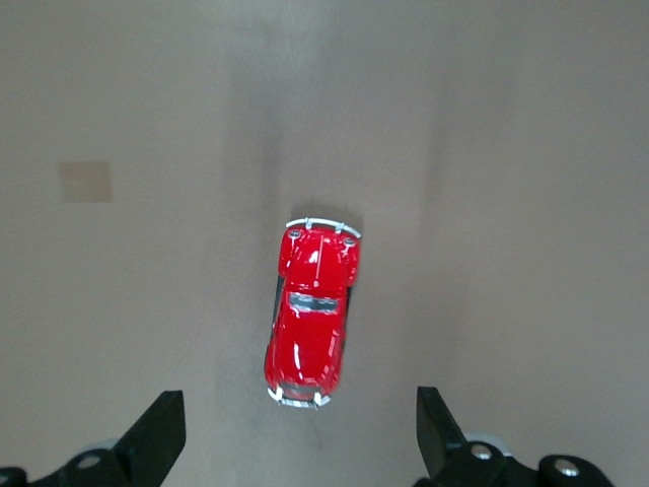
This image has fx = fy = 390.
The overall length of the toy works out to 11.6 centimetres.
The true width of the toy is 4.1 centimetres.
The range from the camera to the toy is 21.6 centimetres.
